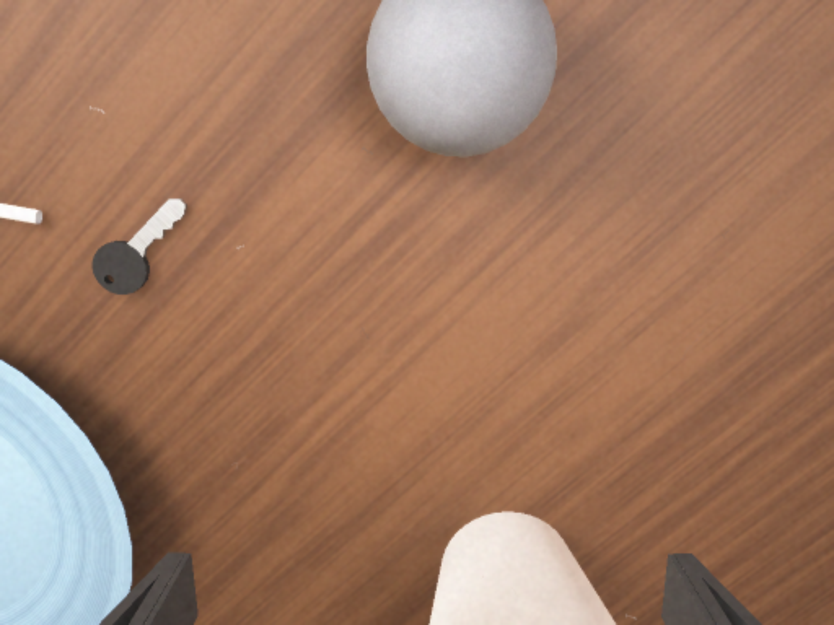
finger alignment to the ball - Right 0.9 centimeters / up 11.9 centimeters
finger alignment to point (x=105, y=8) - Left 12.2 centimeters / up 14.7 centimeters
finger alignment to the key - Left 12.0 centimeters / up 5.5 centimeters
finger alignment to point (x=450, y=65) - Right 0.6 centimeters / up 12.0 centimeters
finger alignment to point (x=0, y=331) - Left 18.3 centimeters / up 2.0 centimeters
the key forward distance from tips along the gripper's axis - 13.2 centimeters
fingers to the ball forward along the tool axis - 7.3 centimeters
